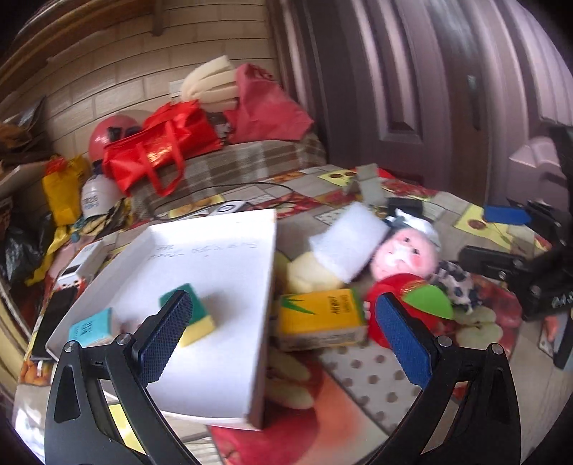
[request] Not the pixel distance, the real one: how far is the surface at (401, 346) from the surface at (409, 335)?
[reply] about 9 mm
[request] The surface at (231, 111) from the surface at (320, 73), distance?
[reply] about 387 mm
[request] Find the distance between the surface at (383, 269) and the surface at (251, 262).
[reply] about 167 mm
